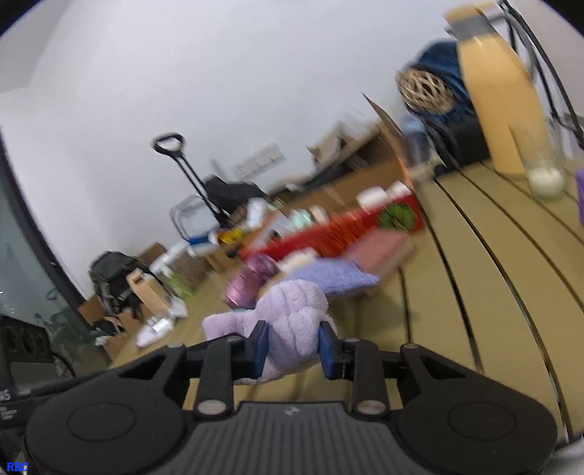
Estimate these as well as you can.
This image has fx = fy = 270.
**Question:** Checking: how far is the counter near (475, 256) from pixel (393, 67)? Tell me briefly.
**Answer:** The counter near (475, 256) and pixel (393, 67) are 95.3 cm apart.

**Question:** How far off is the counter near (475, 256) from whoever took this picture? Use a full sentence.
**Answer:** From the look of it, the counter near (475, 256) is 27.0 cm from the camera.

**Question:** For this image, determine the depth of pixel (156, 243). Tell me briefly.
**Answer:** The camera sees pixel (156, 243) at a depth of 157.1 cm.

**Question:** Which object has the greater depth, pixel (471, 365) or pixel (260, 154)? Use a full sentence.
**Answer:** Depth comparison of pixel (471, 365) and pixel (260, 154): the farther is pixel (260, 154).

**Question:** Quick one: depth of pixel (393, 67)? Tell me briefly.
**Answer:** The distance between the lens and pixel (393, 67) is 80.9 cm.

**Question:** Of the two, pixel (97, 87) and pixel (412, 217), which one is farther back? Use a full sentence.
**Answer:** Of pixel (97, 87) and pixel (412, 217), the one farther from the camera is pixel (97, 87).

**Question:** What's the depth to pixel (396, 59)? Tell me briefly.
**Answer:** The camera is separated from pixel (396, 59) by 78.5 cm.

